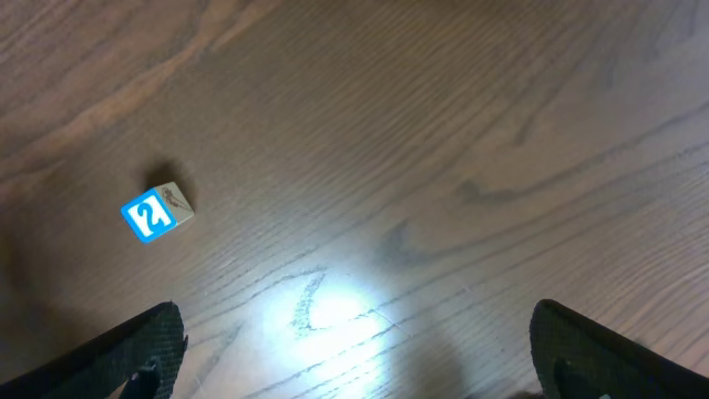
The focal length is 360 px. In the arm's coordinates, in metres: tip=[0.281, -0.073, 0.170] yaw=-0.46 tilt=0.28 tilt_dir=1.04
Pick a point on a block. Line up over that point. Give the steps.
Block: at (158, 211)
Where the gripper would land: (347, 207)
Gap right in the picture ≈ -0.130 m
Gap up in the picture ≈ 0.003 m
Picture right, in the arm's axes = (cos(yaw), sin(yaw)) = (cos(-0.46), sin(-0.46)) = (0.896, -0.444)
Picture up, in the arm's axes = (-sin(yaw), cos(yaw)) = (0.444, 0.896)
Move = gap right × picture right + gap up × picture up = -0.130 × (0.896, -0.444) + 0.003 × (0.444, 0.896) = (-0.115, 0.060) m
New position = tip + move = (0.281, -0.073) + (-0.115, 0.060) = (0.166, -0.013) m
Distance to move = √((-0.115)² + 0.060²) = 0.130 m
Lined up before moving (within 0.02 m)? 0.130 ≥ 0.02, so no
